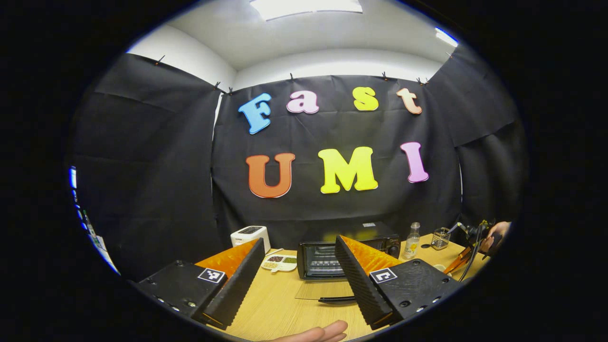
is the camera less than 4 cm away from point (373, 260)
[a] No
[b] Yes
a
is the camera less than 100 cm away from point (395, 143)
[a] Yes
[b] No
a
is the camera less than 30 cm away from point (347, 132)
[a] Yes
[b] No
b
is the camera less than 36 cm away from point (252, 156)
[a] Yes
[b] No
b
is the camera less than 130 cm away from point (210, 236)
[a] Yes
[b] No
a
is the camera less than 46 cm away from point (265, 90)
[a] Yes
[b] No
b
